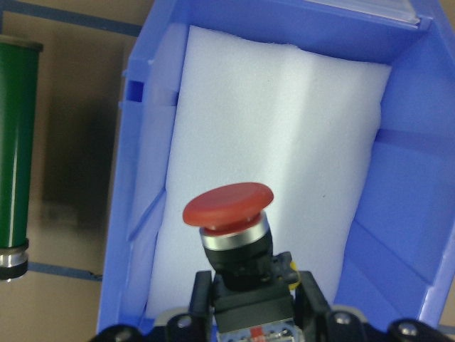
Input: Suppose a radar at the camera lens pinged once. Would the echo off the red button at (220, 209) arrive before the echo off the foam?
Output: yes
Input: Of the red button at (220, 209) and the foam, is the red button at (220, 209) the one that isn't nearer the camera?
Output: no
